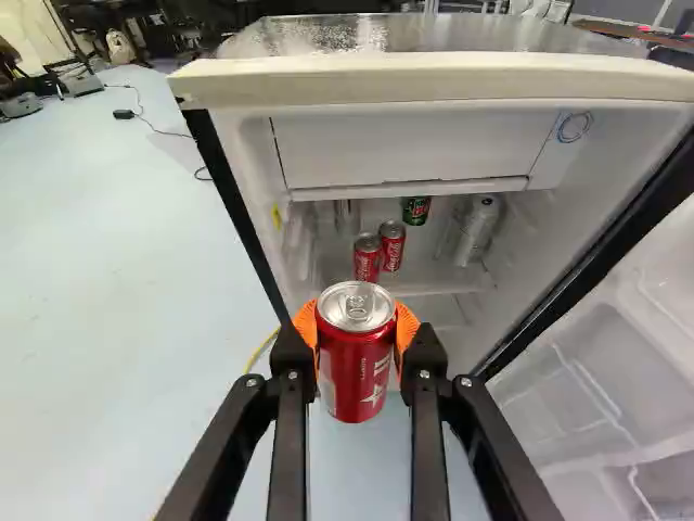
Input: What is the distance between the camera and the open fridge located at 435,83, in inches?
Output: 7.4 inches.
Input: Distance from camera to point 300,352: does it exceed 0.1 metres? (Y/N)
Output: Y.
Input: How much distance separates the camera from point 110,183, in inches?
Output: 61.8 inches.
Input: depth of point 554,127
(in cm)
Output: 30.5 centimetres.
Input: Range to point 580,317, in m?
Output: 0.315 metres.
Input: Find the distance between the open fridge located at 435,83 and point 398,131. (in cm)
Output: 10.9 centimetres.
